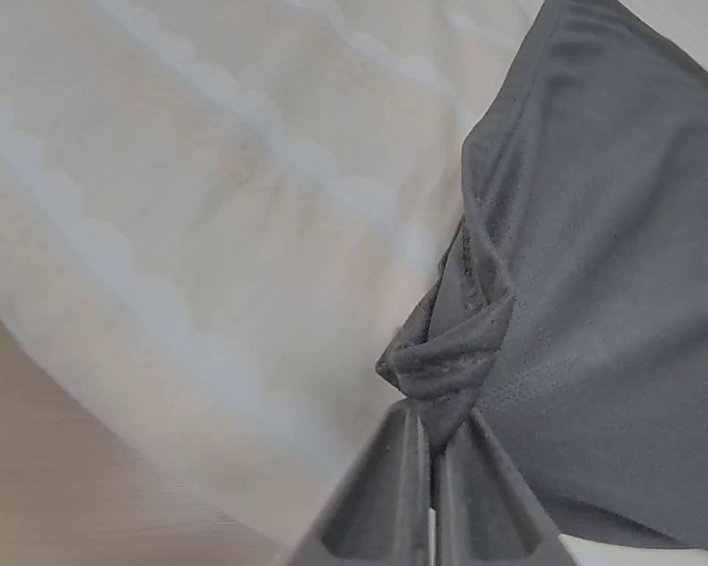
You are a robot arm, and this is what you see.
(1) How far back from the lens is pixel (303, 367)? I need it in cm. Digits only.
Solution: 12.7
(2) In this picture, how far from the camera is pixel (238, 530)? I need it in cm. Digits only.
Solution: 11.8
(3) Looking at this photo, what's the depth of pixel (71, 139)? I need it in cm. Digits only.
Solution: 13.2
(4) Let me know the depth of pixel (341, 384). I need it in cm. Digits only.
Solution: 12.8
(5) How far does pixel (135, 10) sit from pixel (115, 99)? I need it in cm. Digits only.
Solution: 6.0
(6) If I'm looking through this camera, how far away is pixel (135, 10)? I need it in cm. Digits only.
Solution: 15.6
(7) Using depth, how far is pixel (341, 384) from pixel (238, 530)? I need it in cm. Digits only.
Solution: 5.8
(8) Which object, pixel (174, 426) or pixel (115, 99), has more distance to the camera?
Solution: pixel (115, 99)
